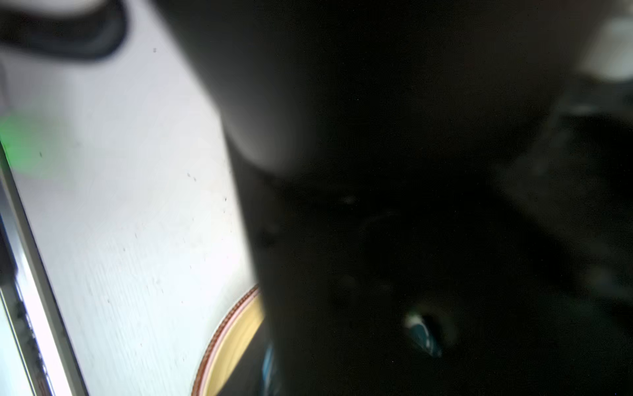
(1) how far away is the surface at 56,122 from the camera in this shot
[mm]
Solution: 190 mm
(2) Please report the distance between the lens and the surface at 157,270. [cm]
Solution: 20 cm
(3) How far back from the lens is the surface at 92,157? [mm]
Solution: 197 mm
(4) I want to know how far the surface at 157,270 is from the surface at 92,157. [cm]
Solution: 11 cm
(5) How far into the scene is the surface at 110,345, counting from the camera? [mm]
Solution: 182 mm
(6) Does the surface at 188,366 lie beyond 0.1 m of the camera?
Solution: yes
